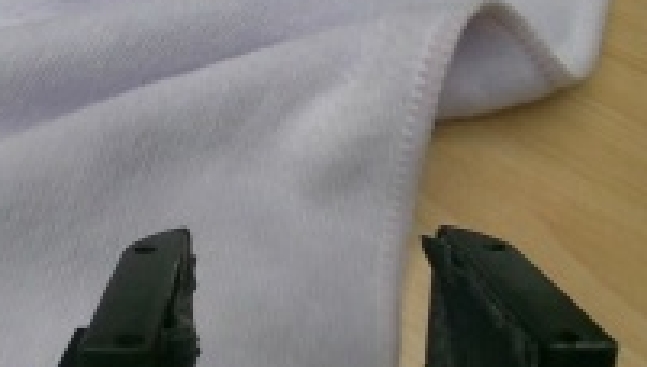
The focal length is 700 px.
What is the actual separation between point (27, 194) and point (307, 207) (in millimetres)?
68

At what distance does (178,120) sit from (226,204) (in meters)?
0.025

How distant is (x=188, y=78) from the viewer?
0.183 metres

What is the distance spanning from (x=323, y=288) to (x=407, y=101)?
0.053 metres

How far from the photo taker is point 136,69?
0.185 meters

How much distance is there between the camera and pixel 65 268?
0.160m

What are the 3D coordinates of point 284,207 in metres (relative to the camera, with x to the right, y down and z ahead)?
(-0.010, 0.006, 0.173)

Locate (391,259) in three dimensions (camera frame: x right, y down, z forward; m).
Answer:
(0.016, 0.018, 0.168)

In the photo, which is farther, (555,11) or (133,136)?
(555,11)

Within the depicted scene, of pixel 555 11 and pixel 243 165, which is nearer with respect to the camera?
pixel 243 165

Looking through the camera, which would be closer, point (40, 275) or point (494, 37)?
point (40, 275)

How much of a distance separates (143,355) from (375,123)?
121 millimetres

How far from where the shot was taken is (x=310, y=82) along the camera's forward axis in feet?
0.614

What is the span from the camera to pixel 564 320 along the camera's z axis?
0.076 m

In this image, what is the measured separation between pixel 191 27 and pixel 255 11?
19mm

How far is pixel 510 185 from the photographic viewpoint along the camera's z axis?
18.9 cm

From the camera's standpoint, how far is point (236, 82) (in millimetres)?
184

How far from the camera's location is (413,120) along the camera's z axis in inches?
7.10

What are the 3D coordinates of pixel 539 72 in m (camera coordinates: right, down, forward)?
(0.058, -0.030, 0.201)

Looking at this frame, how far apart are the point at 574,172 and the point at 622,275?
1.20 inches

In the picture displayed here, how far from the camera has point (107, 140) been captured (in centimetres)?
17.1
